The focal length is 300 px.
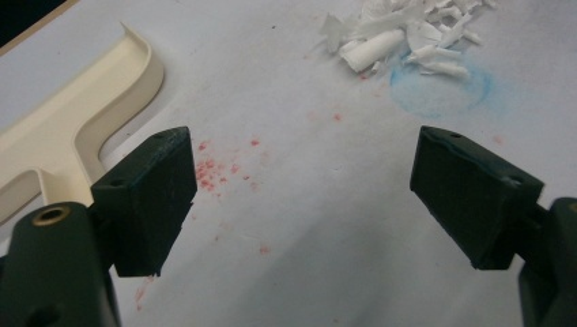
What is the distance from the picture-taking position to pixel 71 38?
291 mm

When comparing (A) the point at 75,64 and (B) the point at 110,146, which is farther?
(A) the point at 75,64

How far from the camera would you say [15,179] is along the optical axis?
168mm

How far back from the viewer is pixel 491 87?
137 millimetres

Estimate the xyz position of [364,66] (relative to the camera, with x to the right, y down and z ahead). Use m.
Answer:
(0.042, -0.055, 0.165)

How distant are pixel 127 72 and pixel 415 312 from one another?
241 millimetres

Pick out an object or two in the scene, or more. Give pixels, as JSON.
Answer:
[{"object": "dustpan", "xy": [75, 128]}, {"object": "faint blue ring", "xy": [438, 93]}]

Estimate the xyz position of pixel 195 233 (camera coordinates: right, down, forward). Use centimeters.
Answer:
(-4.5, 3.3, 14.1)

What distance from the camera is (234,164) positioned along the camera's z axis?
156 millimetres

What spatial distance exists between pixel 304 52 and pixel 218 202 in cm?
10.6

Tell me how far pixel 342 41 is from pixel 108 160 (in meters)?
0.163

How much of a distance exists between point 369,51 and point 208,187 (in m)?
0.117

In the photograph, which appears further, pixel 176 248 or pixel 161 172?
pixel 176 248

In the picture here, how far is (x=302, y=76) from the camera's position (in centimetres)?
17.4

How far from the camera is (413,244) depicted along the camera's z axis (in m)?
0.113

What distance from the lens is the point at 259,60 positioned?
7.58 inches

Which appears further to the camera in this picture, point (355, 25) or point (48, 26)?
point (48, 26)

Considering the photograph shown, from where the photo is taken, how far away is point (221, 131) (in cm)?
17.0
